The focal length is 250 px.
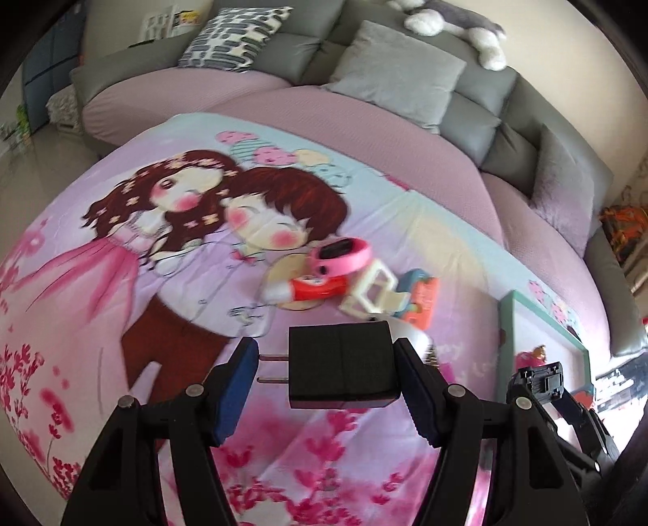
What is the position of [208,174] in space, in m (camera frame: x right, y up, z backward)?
(-0.140, 0.128, -0.264)

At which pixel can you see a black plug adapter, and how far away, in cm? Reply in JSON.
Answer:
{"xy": [342, 363], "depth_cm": 10.3}

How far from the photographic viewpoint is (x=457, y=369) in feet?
0.711

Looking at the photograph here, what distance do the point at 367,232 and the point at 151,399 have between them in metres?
0.270

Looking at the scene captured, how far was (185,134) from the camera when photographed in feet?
1.012

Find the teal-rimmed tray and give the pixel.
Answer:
(542,314)

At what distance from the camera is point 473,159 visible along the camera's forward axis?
0.751 meters

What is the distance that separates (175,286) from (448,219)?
0.386m

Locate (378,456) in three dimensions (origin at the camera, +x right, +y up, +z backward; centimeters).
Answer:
(4.4, -14.0, -15.6)

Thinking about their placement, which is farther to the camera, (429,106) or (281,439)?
(429,106)

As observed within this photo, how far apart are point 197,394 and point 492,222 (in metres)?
0.600

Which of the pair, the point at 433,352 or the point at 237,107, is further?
the point at 237,107

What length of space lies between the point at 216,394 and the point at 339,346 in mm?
57

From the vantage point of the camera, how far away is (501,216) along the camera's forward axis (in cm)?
53.7

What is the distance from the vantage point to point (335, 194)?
0.994ft

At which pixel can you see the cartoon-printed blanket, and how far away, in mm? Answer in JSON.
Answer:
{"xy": [162, 243], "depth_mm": 205}

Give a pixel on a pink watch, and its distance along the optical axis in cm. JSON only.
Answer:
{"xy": [340, 259], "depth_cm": 20.7}

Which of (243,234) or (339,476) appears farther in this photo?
(243,234)

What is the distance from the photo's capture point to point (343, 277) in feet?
0.714

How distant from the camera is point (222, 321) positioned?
186 mm

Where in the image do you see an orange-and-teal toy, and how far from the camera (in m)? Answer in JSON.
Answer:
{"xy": [421, 302], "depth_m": 0.227}

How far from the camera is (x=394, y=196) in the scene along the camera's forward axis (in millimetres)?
343
